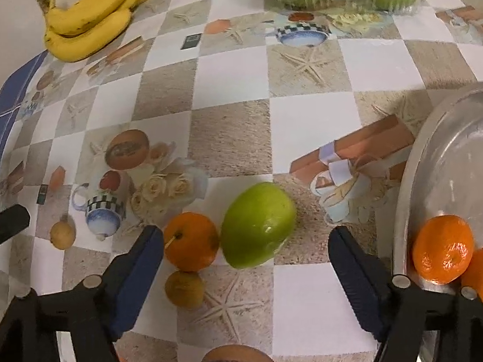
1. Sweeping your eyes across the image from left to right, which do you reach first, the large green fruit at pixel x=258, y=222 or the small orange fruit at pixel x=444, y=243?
the large green fruit
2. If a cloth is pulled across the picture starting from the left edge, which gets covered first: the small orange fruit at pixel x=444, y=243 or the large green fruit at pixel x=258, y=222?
the large green fruit
